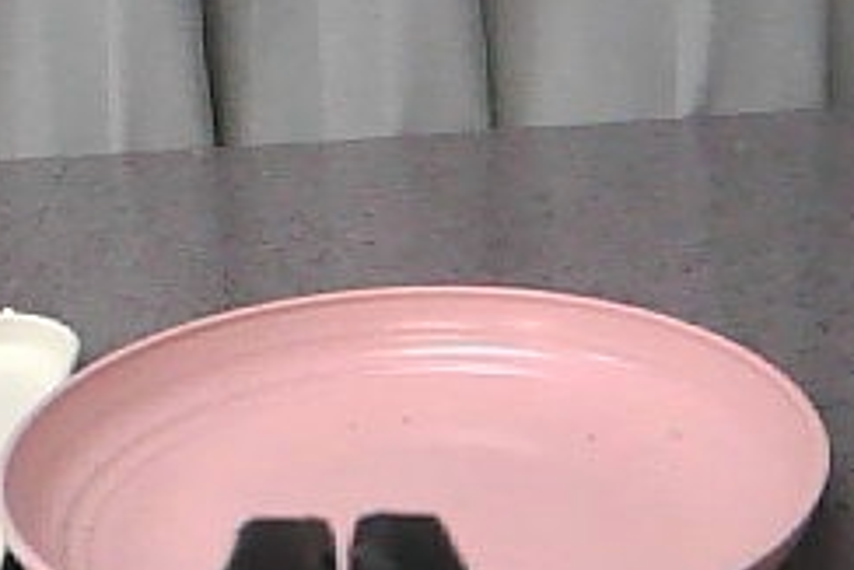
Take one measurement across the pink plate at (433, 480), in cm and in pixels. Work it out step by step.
True size ≈ 19.0 cm
Edges: (5, 458), (813, 501)
Apparent size = √((813 - 5)² + (501 - 458)²) = 809 px
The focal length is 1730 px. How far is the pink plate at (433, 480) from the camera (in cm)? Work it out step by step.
Depth = focal length × true size / apparent size = 1730 × 19.0 / 809 = 40.6 cm
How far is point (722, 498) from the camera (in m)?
0.413
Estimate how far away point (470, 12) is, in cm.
78.6
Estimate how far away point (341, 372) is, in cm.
49.7
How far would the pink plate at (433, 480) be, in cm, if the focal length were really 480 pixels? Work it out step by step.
Depth = focal length × true size / apparent size = 480 × 19.0 / 809 = 11.3 cm
